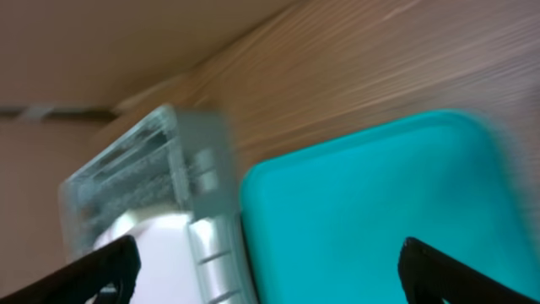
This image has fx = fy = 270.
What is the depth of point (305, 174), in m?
0.36
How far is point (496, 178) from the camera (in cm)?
23.6
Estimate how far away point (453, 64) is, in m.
0.26
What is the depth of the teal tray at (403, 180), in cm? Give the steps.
Physical size ~ 31.6 cm
Edge pixels: (242, 212), (518, 204)
Apparent size = sqrt((518 - 242)**2 + (212 - 204)**2) = 276 px
Depth = focal length * physical size / apparent size = 270 * 31.6 / 276 = 30.9 cm
